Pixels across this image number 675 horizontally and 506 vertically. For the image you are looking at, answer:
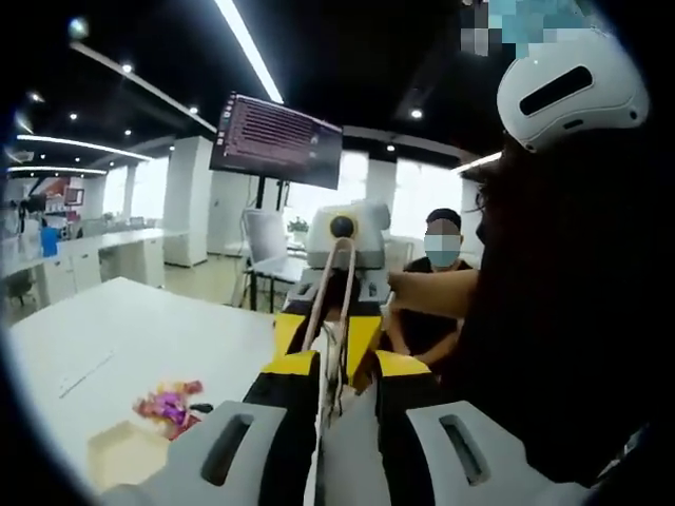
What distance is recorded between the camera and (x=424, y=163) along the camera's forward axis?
4226mm

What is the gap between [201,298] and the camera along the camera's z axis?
2.290 m

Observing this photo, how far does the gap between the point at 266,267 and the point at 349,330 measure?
81.7 cm

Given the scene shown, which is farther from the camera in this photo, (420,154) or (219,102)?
(420,154)

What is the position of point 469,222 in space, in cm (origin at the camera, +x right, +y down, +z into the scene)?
(263.7, -70.4, 416.1)

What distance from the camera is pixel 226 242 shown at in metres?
4.340

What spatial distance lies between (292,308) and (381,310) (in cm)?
6.5

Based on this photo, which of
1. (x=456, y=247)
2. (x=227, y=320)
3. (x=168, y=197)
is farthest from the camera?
(x=168, y=197)

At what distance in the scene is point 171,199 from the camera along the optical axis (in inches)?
122.29

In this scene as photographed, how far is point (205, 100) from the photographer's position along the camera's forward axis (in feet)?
7.703

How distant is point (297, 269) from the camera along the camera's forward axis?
965 mm

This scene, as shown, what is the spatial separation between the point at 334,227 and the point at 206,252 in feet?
15.414

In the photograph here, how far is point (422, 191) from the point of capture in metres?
4.325

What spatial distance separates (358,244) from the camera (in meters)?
0.204

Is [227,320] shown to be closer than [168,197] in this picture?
Yes

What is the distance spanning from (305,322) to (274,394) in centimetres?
7.6

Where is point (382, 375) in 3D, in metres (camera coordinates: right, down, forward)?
(0.016, 0.051, 0.085)
